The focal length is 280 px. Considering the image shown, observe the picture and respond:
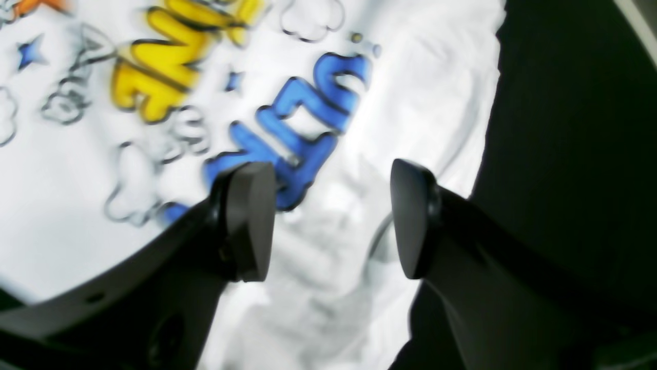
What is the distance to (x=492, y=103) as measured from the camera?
293 mm

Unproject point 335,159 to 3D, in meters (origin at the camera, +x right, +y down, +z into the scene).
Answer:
(0.005, -0.022, 0.237)

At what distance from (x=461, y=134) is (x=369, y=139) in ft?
0.327

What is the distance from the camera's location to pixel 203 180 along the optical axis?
8.17 inches

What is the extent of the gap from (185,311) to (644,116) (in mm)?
587

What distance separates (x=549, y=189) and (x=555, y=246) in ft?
0.224

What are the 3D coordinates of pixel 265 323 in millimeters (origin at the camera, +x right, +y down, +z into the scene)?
(-51, 108, 219)

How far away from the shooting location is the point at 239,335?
0.214 meters

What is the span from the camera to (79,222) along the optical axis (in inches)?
7.16

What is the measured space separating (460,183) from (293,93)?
0.179 meters

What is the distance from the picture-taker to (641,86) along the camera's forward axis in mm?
386

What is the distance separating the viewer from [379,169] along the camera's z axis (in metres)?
0.250

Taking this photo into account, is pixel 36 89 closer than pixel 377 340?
Yes

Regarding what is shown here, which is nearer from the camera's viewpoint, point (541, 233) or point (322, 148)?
point (322, 148)

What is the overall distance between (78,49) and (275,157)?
147 millimetres

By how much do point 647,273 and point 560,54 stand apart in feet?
1.048

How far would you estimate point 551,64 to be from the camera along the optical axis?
0.325m

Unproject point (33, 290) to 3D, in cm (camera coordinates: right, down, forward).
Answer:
(-18.9, 6.7, 17.6)

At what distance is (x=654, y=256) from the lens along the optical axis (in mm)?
379

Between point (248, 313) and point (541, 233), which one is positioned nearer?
point (248, 313)

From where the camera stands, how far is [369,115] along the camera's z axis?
24.8 cm
